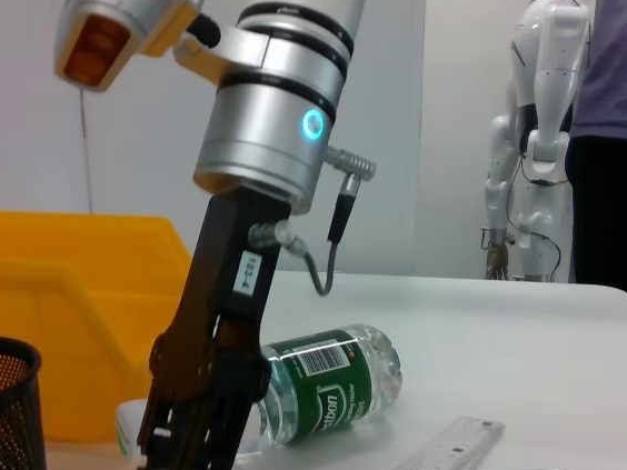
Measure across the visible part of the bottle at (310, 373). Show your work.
Physical span: about 5.7 cm
Edges: (302, 338), (325, 430)
Span in pixels = sqrt((325 - 302)^2 + (430 - 338)^2) = 95 px
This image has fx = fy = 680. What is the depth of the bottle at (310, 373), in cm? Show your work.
Distance from the camera = focal length * physical span / span in pixels = 680 * 5.7 / 95 = 40.8 cm
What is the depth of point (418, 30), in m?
0.74
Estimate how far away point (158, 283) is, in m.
0.52
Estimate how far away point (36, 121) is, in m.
0.71
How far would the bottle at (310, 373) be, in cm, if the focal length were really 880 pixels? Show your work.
Distance from the camera = focal length * physical span / span in pixels = 880 * 5.7 / 95 = 52.8 cm
